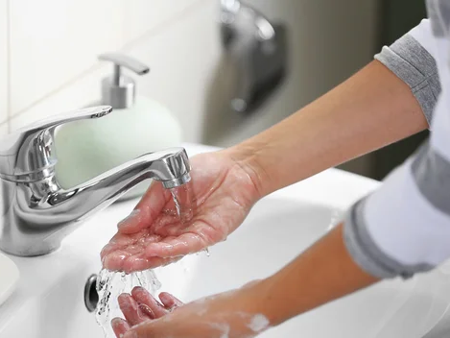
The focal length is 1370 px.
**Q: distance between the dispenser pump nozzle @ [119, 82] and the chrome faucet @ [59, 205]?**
0.18 m

